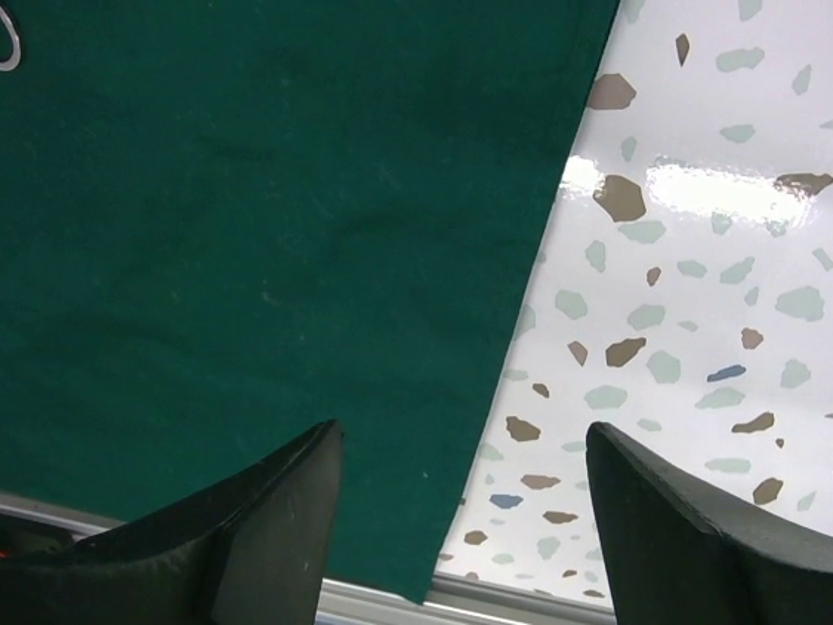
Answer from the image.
Are my finger tips less than 9 inches off from the green cloth at (x=265, y=211)? (Y/N) Y
